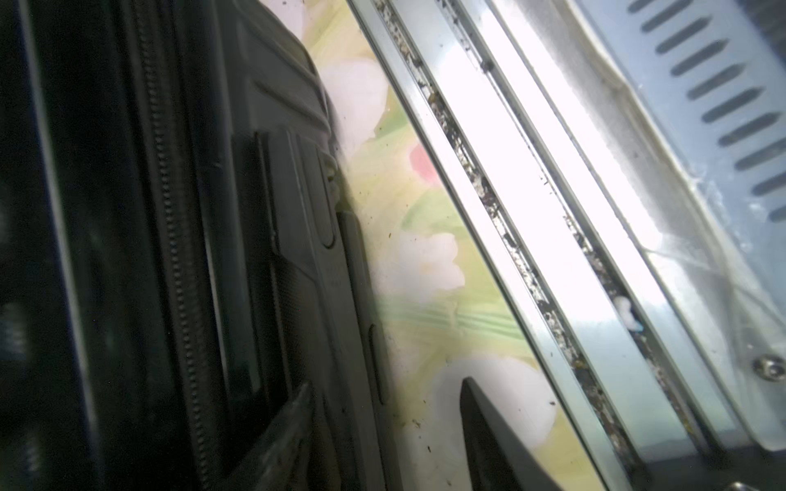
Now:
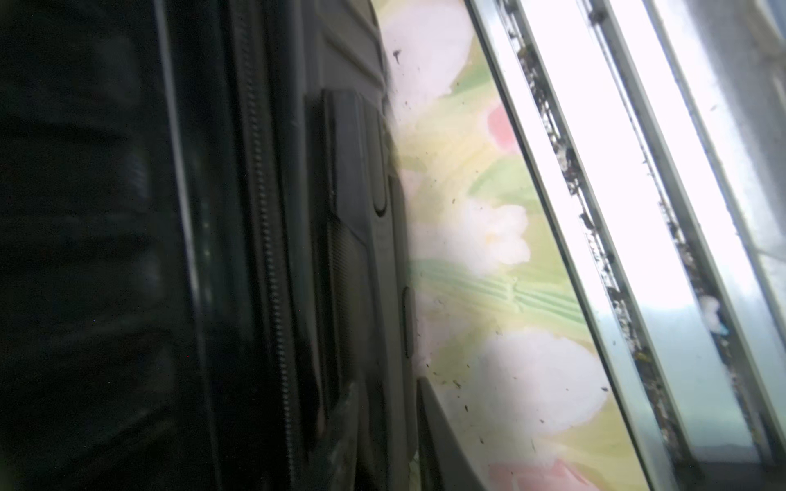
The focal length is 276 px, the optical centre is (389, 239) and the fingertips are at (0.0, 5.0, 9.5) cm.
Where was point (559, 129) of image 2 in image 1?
[472, 161]
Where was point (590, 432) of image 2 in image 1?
[548, 451]
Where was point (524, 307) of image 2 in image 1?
[467, 331]
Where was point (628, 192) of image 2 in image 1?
[537, 210]
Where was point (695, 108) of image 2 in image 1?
[572, 134]
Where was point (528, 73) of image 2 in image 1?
[440, 115]
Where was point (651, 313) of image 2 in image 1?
[577, 320]
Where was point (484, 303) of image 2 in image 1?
[431, 333]
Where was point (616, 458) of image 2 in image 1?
[577, 475]
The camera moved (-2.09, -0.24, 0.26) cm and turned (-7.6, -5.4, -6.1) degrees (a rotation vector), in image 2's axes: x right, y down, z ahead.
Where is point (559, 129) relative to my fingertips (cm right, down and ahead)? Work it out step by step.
Match in image 1: (472, 161)
Lens distortion: small
Without the rotation = (472, 161) rotated by (7.6, 5.4, 6.1) degrees = (517, 128)
Shift in x = 517 - 559 = -42 px
Pixels from centre = 517 - 389 = 128 px
Depth = (focal length * move right - pixels from centre * move ahead) / shift = (276 * (-2.09) - 128 * 0.26) / (-42) = (-576.84 - 33.28) / (-42) = -610.12 / (-42) = 14.5 cm
Right of the camera ~ 8.9 cm
Down from the camera ~ -5.5 cm
Offset = (right, down, depth) - fingertips = (8.9, -5.5, 14.5) - (0.0, 5.0, 9.5) = (8.9, -10.5, 5.0) cm
If I closed now, would that point be between the fingertips? no
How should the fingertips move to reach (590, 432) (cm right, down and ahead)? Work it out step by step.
Match in image 1: (548, 451)
Lens distortion: small
Without the rotation = (548, 451) rotated by (7.6, 5.4, 6.1) degrees = (546, 423)
Shift in x = 546 - 590 = -44 px
Pixels from centre = 546 - 389 = 157 px
Depth = (focal length * move right - pixels from centre * move ahead) / shift = (276 * (-2.09) - 157 * 0.26) / (-44) = (-576.84 - 40.82) / (-44) = -617.66 / (-44) = 14.0 cm
Right of the camera ~ 10.3 cm
Down from the camera ~ 9.2 cm
Offset = (right, down, depth) - fingertips = (10.3, 9.2, 14.0) - (0.0, 5.0, 9.5) = (10.3, 4.2, 4.5) cm
If I closed now, would that point be between the fingertips? no
